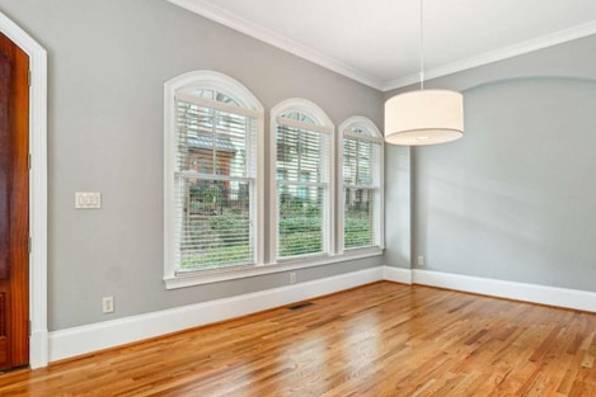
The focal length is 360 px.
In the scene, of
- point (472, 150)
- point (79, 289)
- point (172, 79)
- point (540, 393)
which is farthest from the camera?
point (472, 150)

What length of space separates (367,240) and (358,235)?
25 cm

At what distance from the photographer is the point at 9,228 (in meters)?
2.44

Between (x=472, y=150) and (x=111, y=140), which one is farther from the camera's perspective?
(x=472, y=150)

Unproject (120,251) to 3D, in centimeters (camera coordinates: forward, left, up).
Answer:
(290, 147, -45)

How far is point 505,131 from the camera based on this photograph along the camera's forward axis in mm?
4629

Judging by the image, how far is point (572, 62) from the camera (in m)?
4.05

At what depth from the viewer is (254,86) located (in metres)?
3.91

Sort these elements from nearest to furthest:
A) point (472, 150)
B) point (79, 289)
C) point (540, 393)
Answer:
point (540, 393), point (79, 289), point (472, 150)

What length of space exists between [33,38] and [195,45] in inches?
50.9

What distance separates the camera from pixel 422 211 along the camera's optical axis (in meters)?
5.41

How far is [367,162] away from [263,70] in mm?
2282

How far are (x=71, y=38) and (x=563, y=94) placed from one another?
5032 millimetres

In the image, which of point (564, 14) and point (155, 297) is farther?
point (564, 14)

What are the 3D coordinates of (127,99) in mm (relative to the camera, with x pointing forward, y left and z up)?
(2991, 1422, 819)

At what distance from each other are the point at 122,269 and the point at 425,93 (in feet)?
8.92

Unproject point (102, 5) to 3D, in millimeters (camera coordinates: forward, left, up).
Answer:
(2900, 1564, 1533)

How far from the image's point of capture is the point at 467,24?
12.8 ft

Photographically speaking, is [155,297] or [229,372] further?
[155,297]

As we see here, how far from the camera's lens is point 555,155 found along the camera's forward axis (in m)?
4.25

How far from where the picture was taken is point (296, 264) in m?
4.30

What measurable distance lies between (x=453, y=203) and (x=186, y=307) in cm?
384

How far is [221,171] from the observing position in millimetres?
3602
